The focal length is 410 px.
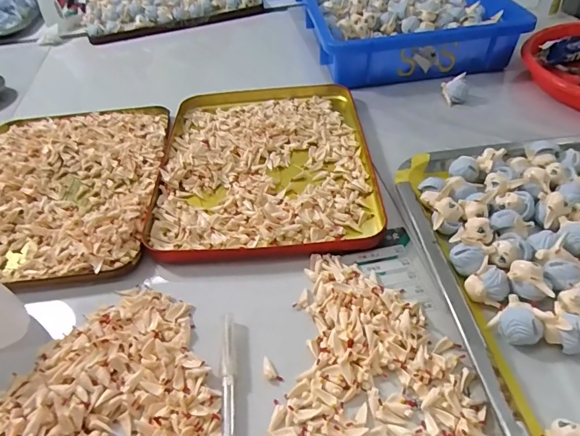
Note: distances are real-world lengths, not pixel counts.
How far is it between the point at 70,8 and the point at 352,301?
0.794 m

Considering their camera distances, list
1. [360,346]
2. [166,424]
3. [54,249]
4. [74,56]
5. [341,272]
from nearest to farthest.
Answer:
[166,424] → [360,346] → [341,272] → [54,249] → [74,56]

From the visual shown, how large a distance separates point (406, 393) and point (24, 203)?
36.1 centimetres

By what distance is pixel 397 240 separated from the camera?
332mm

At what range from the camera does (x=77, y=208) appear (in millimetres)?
375

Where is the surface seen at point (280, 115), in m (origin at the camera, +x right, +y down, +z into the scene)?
(-0.011, -0.113, 0.450)

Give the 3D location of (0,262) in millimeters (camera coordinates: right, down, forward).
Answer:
(-236, 36, 333)

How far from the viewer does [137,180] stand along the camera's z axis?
39.4 cm

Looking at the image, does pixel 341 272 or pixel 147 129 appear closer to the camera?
pixel 341 272

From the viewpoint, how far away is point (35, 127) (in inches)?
17.80

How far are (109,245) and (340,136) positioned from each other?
0.246 metres

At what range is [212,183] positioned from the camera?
388 mm

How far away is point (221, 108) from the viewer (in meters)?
0.482

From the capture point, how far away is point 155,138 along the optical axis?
1.415 feet

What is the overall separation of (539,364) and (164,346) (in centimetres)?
23.5

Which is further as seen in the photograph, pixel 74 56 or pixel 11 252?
pixel 74 56

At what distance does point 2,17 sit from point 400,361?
0.824 m

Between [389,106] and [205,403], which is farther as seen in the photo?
[389,106]

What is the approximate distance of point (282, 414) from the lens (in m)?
0.240

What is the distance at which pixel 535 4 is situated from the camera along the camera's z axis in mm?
628

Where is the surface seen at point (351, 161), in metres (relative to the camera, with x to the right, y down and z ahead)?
(0.060, -0.055, 0.397)

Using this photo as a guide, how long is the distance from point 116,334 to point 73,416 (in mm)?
53

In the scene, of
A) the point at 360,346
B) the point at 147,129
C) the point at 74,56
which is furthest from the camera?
the point at 74,56
